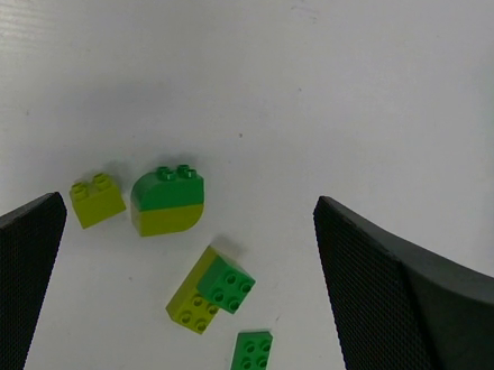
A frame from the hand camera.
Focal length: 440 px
Using the yellow-green lego at (98, 202) as the anchor, which vertical direction in the image is the long dark green lego at (249, 360)? Answer up or down.

down

gripper needs to line up with the long dark green lego at (249, 360). which way should it move sideways, left or right?

right

Horizontally in the photo, is the path from the long dark green lego at (249, 360) to the yellow-green lego at (98, 202) to the right or to the left?

left

